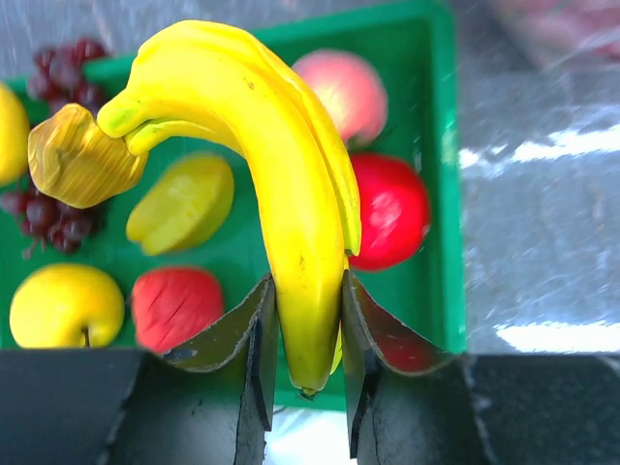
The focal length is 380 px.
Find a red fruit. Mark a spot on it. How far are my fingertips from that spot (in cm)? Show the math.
Where the fingertips would meet: pixel (311, 281), depth ~ 14.9 cm
Red fruit: pixel (392, 193), depth ~ 21.7 cm
Ahead = object depth - fingertip depth = 21.7 - 14.9 = 6.8 cm
Right of the fingertips ~ 4.6 cm
Down from the fingertips ~ -4.2 cm
Total distance = sqrt(ahead**2 + right**2 + down**2) = sqrt(6.8**2 + 4.6**2 + (-4.2)**2) = 9.2 cm
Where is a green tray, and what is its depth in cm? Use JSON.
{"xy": [405, 38], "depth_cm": 23.5}
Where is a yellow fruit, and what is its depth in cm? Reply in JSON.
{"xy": [68, 305], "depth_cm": 28.9}
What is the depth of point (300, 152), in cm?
13.3
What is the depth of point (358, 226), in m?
0.155
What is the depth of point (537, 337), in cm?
26.2
